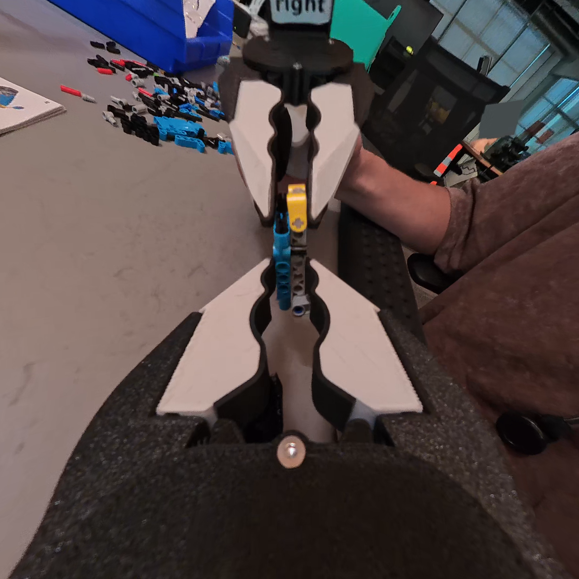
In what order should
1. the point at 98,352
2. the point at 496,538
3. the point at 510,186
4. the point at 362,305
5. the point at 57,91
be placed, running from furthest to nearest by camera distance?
the point at 510,186
the point at 57,91
the point at 98,352
the point at 362,305
the point at 496,538

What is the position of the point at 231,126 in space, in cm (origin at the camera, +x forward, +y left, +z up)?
(13.5, 3.0, 8.5)

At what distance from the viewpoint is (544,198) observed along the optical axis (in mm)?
275

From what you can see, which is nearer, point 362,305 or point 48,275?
point 362,305

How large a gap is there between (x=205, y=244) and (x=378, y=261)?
0.634ft

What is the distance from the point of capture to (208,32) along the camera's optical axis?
0.494 metres

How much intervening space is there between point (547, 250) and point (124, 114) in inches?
17.85

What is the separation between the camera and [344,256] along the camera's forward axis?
296 mm

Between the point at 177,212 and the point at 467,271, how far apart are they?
37.4cm

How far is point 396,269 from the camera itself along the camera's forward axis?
30.9 cm

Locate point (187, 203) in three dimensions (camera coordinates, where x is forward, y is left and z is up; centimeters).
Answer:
(24.7, 9.7, 8.2)

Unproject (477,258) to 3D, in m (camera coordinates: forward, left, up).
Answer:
(0.338, -0.251, 0.041)

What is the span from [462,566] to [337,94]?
7.42 inches

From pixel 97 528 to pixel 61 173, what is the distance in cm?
25.3

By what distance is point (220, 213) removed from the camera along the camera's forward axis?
0.260 metres

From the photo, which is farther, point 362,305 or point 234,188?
point 234,188

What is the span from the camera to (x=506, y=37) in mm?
4590

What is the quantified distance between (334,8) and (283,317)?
54.27 inches

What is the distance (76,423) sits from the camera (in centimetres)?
12.5

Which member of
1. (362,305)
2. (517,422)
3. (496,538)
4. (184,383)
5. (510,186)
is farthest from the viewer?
(510,186)

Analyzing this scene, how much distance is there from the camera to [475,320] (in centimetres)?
28.4

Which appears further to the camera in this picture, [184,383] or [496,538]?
[184,383]

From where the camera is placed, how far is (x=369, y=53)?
106.8cm
